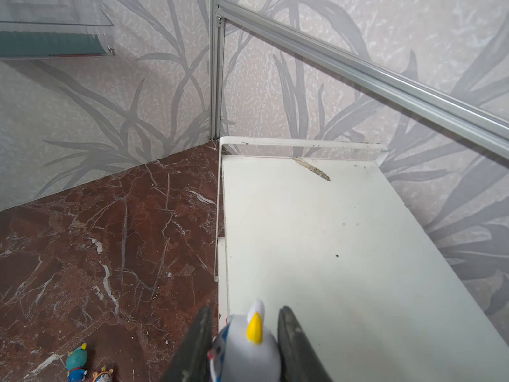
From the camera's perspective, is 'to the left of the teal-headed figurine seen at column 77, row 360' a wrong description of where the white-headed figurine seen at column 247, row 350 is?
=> yes
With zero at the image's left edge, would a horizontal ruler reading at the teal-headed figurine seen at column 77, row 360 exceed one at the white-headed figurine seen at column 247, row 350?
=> no
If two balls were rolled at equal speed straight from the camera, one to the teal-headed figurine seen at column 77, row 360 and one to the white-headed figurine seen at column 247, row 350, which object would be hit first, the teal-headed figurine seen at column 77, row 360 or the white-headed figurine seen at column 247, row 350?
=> the white-headed figurine
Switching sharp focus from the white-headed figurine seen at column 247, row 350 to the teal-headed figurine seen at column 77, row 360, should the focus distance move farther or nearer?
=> farther
